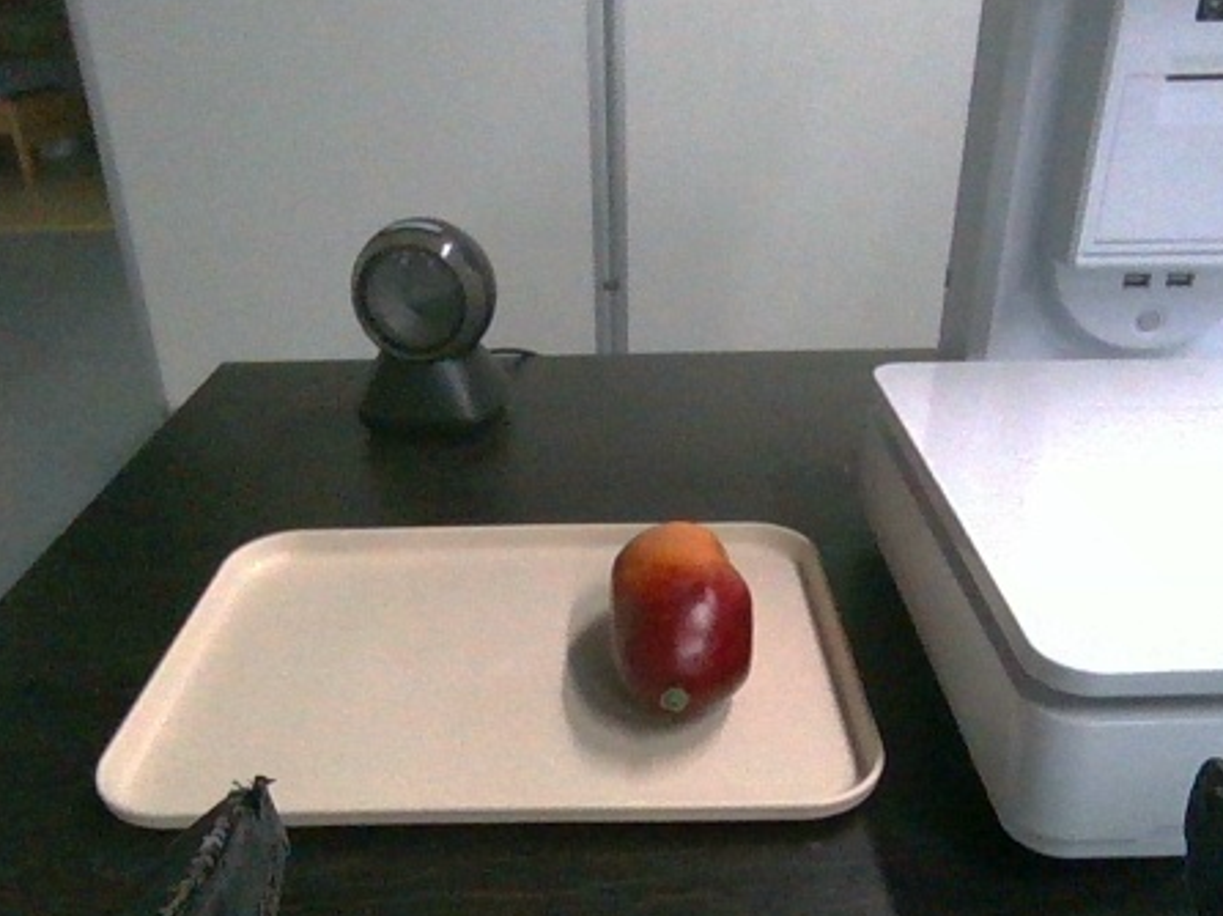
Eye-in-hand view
**On a centred gripper, which side is a bumper pad against the beige tray seen at (385, 700) least needed, left or right?
[A] right [B] left**
[A] right

**In a horizontally flipped copy of this photo, which side would the dark red mango be on compared with the round scanner, right or left?
[A] left [B] right**
[A] left

**If this photo were mirrored horizontally, which would appear on the left, the round scanner or the dark red mango?
[A] the round scanner [B] the dark red mango**
[B] the dark red mango

**If you scatter-plot the objects' pixel coordinates on matplotlib's default y-up axes without inverting them, which of the round scanner or the dark red mango is plotted lower?
[A] the dark red mango [B] the round scanner**
[B] the round scanner

**In standard image coordinates, where y grows downward, which of the dark red mango or the round scanner has the larger y value?
[A] the round scanner [B] the dark red mango**
[B] the dark red mango

**If the dark red mango and the round scanner were towed in a line straight toward the camera, would the round scanner be in front?
[A] yes [B] no**
[B] no

